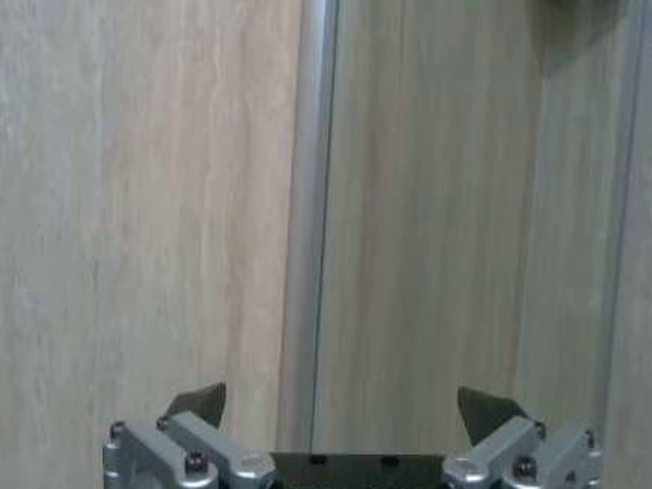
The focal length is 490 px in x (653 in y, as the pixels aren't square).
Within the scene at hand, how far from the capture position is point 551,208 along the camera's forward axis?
0.491 meters

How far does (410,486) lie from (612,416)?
408 mm

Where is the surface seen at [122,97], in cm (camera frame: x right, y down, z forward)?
(-20.9, -11.4, 49.7)

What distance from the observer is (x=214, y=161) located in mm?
577

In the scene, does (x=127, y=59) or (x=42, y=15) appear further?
(x=127, y=59)

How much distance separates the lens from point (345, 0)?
0.643 metres

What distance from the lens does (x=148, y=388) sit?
0.537m

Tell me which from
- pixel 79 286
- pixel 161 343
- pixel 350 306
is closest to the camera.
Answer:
pixel 79 286

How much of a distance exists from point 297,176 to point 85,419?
330 millimetres

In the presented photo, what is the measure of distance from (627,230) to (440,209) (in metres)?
0.183

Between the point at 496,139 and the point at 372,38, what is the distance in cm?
19.1

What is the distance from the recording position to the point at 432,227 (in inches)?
22.14

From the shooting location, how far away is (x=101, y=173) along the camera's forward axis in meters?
0.487

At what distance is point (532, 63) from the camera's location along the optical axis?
0.505 metres

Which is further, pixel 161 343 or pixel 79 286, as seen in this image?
pixel 161 343

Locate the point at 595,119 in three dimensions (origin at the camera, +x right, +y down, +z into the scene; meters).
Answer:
(0.258, -0.090, 0.469)

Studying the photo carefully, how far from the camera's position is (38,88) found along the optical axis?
1.452 ft

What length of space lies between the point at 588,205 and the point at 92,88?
1.606 ft

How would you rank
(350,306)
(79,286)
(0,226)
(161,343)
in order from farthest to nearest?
1. (350,306)
2. (161,343)
3. (79,286)
4. (0,226)

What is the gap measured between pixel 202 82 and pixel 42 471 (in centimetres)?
34.5

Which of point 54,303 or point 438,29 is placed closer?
point 54,303

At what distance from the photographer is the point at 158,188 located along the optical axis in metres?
0.531

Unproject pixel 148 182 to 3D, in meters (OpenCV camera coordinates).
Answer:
(-0.191, -0.050, 0.522)
